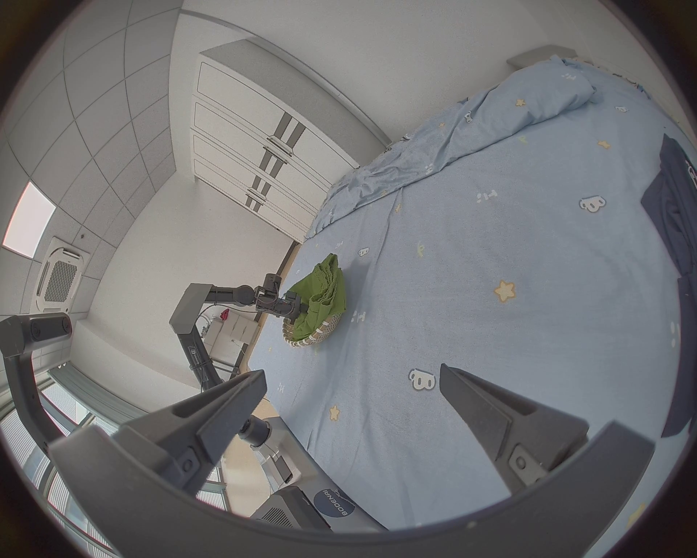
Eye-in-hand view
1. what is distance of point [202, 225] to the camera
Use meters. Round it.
2.75 m
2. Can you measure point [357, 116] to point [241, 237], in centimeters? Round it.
282 cm
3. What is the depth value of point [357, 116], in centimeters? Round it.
130 cm
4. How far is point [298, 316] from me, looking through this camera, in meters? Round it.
0.59 m
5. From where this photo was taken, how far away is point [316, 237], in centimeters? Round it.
122 cm
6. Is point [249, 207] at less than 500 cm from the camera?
Yep
